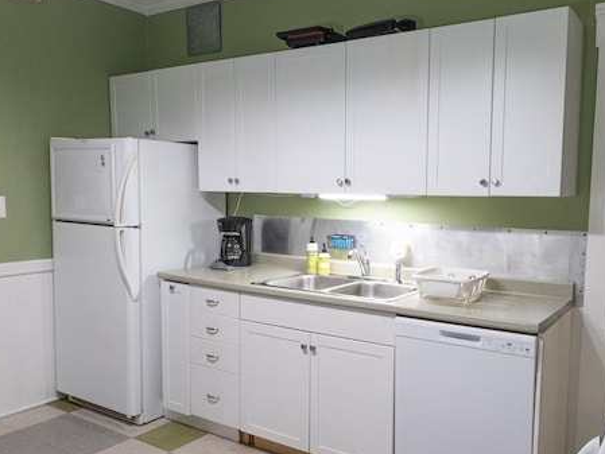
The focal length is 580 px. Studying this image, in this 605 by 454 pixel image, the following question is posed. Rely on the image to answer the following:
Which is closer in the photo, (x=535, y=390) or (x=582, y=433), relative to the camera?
(x=535, y=390)

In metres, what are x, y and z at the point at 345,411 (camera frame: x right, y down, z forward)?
(0.20, 0.86, 2.65)

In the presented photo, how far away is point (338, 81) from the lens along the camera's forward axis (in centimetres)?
291

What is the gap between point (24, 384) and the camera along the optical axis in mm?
3665

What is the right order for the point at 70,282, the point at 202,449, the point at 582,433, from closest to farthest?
the point at 582,433, the point at 202,449, the point at 70,282

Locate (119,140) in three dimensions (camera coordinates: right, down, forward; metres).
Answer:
(-0.99, -0.47, 3.28)

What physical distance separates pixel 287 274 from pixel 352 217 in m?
0.50

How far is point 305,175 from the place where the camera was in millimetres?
3089

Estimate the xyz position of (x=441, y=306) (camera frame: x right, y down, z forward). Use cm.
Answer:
(60, 34, 246)

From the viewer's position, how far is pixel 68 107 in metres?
3.84

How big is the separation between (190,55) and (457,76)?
6.90 feet

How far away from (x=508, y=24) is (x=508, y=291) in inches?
48.6

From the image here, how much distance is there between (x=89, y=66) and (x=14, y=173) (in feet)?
2.85

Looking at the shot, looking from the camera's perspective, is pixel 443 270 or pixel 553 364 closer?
pixel 553 364

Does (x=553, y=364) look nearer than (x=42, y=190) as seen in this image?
Yes

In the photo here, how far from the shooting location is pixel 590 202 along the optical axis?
252 centimetres

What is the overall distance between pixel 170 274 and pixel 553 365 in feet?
6.91

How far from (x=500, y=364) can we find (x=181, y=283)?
73.4 inches

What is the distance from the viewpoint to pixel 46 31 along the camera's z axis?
12.2 feet

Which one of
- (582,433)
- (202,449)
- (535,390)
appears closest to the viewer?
(535,390)

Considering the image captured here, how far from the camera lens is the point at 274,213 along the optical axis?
372 cm

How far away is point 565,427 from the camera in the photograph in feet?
8.42

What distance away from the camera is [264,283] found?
3.07m
